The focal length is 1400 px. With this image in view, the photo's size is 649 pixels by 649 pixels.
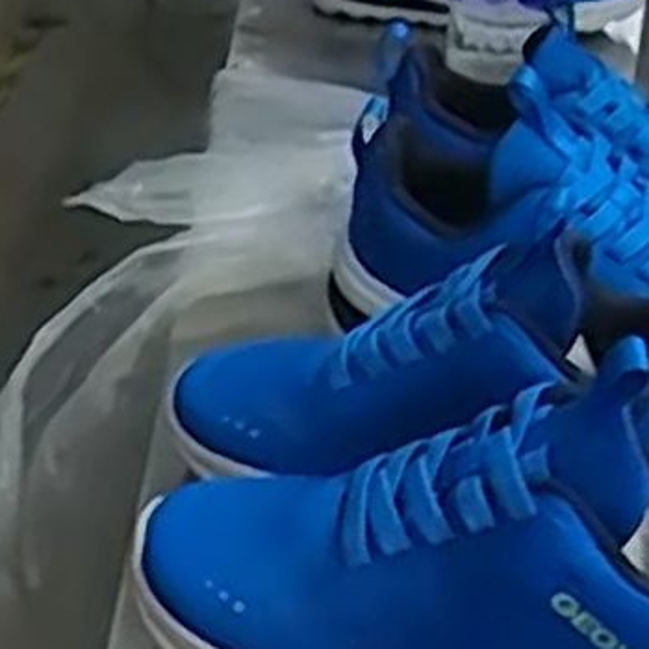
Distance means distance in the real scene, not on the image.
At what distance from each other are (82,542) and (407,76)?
249mm

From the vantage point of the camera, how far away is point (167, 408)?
515 millimetres

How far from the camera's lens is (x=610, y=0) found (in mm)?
861

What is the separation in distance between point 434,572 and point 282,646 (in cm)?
5.3

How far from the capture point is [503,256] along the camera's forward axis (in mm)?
461

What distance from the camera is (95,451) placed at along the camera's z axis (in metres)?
0.621

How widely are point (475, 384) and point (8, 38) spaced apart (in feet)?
7.716

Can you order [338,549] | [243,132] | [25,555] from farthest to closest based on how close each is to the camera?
[243,132] > [25,555] > [338,549]

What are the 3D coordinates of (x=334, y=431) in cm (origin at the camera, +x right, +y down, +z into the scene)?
(0.3, 3.5, 46.3)

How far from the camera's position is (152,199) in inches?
26.55

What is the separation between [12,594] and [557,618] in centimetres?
32.0

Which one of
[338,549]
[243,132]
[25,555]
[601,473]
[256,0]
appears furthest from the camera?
[256,0]

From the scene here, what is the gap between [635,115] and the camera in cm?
59.7

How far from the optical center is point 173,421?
514 millimetres

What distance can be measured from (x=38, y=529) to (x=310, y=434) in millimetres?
208

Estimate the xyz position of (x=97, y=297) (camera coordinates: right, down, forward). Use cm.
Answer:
(-10.2, -1.2, 62.6)

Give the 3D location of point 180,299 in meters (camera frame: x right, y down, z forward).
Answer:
(-0.064, -0.011, 0.621)

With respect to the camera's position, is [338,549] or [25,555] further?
[25,555]

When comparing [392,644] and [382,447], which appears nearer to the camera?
[392,644]

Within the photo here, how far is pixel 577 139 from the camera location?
53.2 centimetres

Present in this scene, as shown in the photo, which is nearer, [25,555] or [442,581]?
[442,581]

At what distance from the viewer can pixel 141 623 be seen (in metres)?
0.433

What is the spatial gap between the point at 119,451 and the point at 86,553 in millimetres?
47
